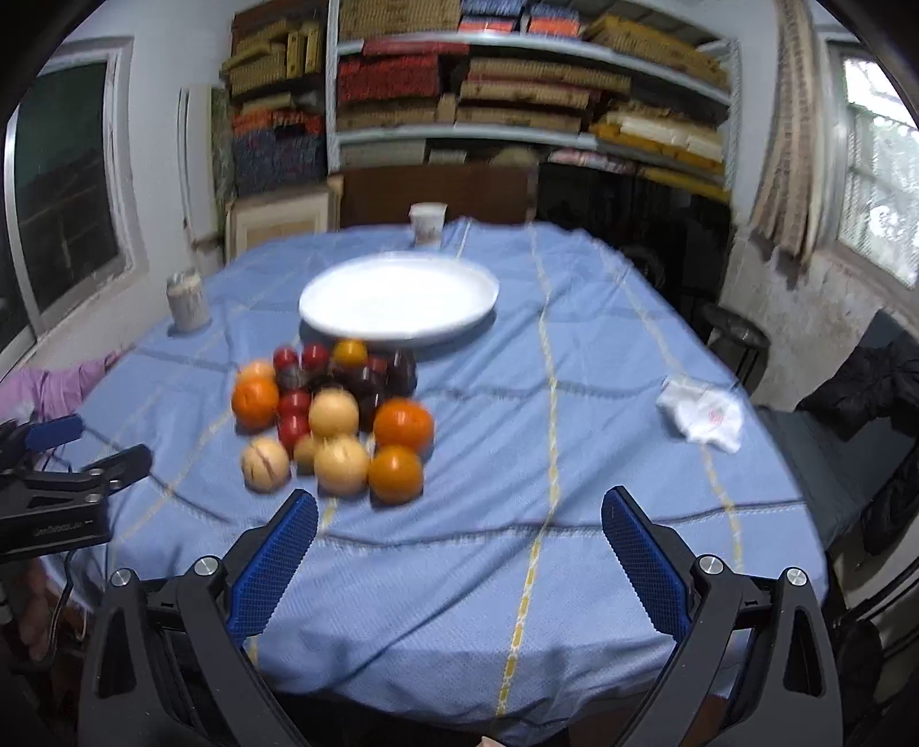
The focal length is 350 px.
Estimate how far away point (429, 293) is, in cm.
49.4
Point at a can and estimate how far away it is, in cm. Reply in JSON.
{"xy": [186, 299], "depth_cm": 39.8}
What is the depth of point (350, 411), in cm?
26.3
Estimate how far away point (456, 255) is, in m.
0.67
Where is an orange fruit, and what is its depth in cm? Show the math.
Position in the image: (394, 476)
Opposite edges: (395, 445), (395, 504)
Size in the image = 504 - 445 = 59 px
Real size: about 4.0 cm
Depth = focal length * real size / size in the image = 350 * 4.0 / 59 = 23.7 cm
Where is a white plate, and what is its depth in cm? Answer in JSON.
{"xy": [397, 296], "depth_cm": 48.4}
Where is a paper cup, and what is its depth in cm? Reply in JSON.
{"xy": [425, 216], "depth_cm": 64.1}
